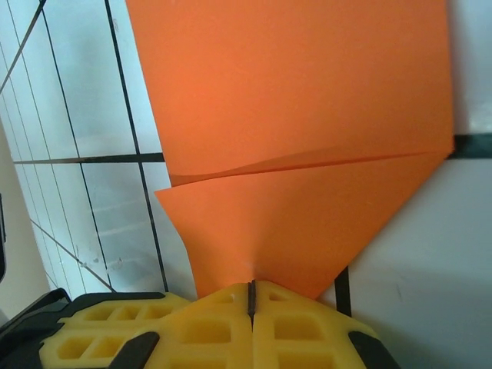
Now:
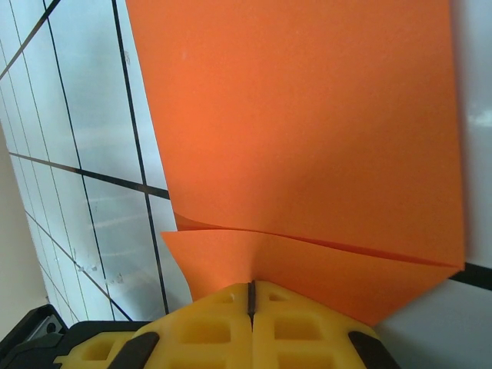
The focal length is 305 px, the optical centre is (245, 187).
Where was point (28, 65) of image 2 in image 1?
[27, 66]
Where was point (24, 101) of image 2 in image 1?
[25, 104]
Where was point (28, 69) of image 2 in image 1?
[27, 70]
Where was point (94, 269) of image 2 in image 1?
[96, 261]
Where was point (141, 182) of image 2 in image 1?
[135, 153]
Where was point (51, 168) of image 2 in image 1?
[52, 166]
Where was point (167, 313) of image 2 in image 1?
[166, 290]
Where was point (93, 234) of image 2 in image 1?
[93, 224]
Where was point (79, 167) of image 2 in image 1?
[78, 157]
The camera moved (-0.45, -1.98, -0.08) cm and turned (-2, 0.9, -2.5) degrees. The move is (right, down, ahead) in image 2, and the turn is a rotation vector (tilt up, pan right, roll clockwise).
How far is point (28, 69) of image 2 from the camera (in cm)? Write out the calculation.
Match in image 1: (27, 70)
Lens distortion: small
Corrected for the turn = (27, 70) rotated by (2, -0.9, 2.5) degrees = (22, 46)
Parallax in y = 46 - 69 = -23 px
Pixels from centre = 46 - 187 = -141 px
Depth = (focal length · move down - pixels from centre · move ahead) / parallax = (305 · (-1.98) - (-141) · (-0.08)) / (-23) = (-603.9 - 11.28) / (-23) = -615.18 / (-23) = 26.7 cm
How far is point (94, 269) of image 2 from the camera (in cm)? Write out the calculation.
Match in image 1: (96, 261)
Lens distortion: small
Corrected for the turn = (96, 261) rotated by (2, -0.9, 2.5) degrees = (88, 244)
Parallax in y = 244 - 269 = -25 px
Pixels from centre = 244 - 187 = 57 px
Depth = (focal length · move down - pixels from centre · move ahead) / parallax = (305 · (-1.98) - 57 · (-0.08)) / (-25) = (-603.9 - (-4.56)) / (-25) = -599.34 / (-25) = 24.0 cm
